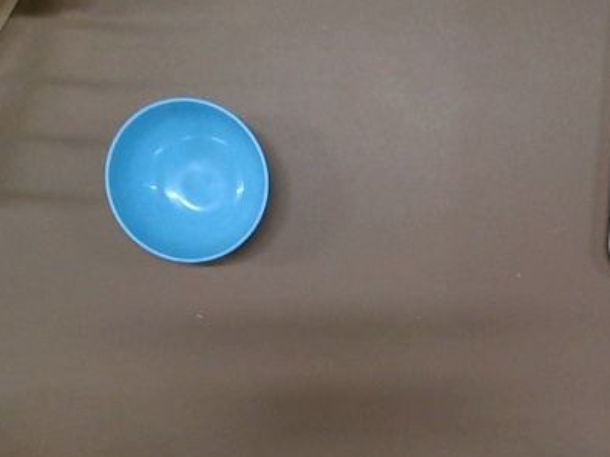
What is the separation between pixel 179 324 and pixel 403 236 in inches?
8.96

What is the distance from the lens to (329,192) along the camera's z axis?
56.0 centimetres

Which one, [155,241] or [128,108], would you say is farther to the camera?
[128,108]

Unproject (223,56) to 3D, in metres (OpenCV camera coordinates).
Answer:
(-0.071, -0.152, 0.563)

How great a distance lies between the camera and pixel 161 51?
1.864 feet

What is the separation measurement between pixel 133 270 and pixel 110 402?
0.131 meters

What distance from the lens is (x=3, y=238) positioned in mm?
590

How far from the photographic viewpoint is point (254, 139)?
513mm

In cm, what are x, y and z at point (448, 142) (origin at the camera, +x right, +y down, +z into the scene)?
(13.2, -7.8, 54.7)

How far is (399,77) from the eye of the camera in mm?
549

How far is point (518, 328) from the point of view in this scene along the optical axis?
21.61 inches

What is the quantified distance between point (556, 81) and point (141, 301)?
17.18 inches

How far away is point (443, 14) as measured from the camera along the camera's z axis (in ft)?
1.781

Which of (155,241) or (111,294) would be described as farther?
(111,294)

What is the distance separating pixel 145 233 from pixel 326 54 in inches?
8.85

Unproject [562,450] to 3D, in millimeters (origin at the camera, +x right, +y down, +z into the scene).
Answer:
(255, 219, 550)

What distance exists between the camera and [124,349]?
0.585 metres

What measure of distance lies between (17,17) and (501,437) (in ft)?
1.937

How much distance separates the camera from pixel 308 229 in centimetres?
56.3

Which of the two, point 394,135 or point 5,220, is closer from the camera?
point 394,135

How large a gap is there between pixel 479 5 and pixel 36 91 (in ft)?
1.329
